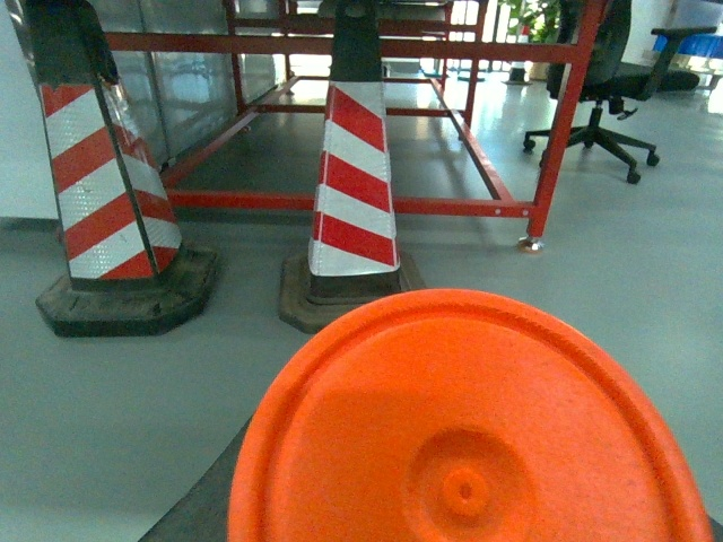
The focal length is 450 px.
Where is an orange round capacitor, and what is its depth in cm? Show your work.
Location: (464, 422)
Edge pixels: (253, 415), (660, 415)
Size in the image = 660 - 253 = 407 px
Real size ≈ 7.0 cm
Distance from the camera = focal length · real size / size in the image = 450 · 7.0 / 407 = 7.7 cm
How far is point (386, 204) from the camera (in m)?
1.01
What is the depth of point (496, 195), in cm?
144.8
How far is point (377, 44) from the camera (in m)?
0.89
